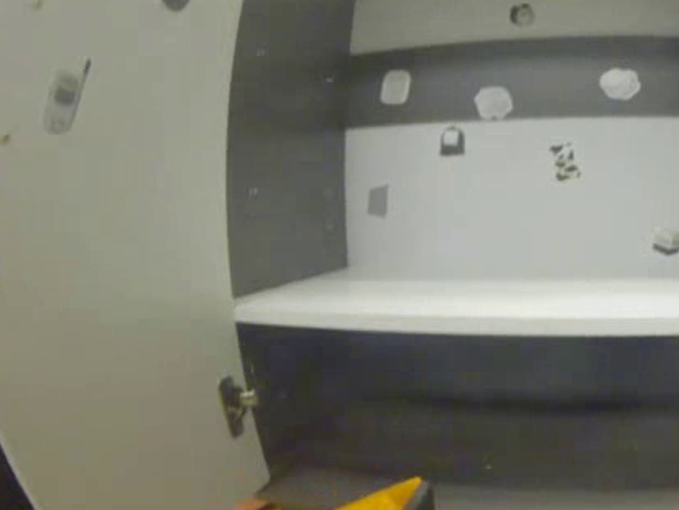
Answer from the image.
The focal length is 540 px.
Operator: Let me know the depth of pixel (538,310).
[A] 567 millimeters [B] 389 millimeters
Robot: [B]
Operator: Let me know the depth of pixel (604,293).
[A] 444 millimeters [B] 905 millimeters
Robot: [A]
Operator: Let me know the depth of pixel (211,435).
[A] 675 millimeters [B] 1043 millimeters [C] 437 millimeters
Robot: [C]
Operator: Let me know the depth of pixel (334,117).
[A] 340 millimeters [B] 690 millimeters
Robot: [B]
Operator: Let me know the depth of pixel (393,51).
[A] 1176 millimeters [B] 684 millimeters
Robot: [B]
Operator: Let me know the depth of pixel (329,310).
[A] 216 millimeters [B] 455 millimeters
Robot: [B]
